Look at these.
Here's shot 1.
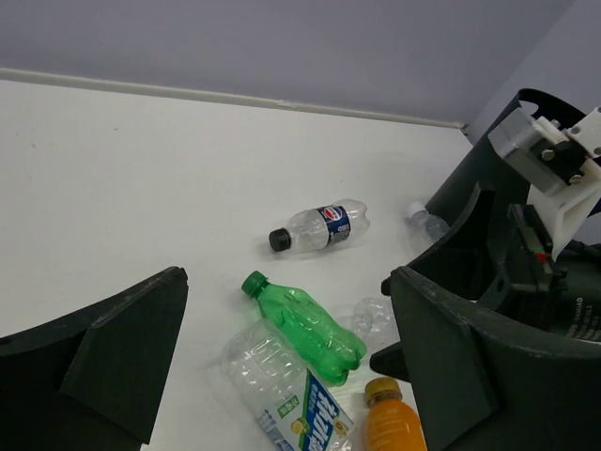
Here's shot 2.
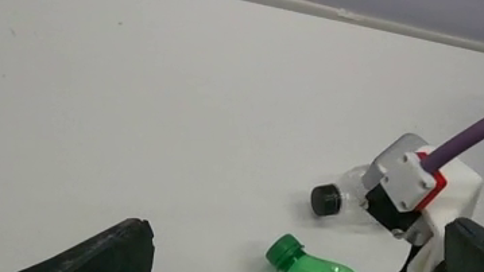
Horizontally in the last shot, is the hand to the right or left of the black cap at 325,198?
left
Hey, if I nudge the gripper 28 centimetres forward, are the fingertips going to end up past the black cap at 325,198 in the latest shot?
yep
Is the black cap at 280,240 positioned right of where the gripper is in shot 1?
nope
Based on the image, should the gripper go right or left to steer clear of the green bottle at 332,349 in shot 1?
left
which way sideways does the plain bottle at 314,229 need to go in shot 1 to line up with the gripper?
left
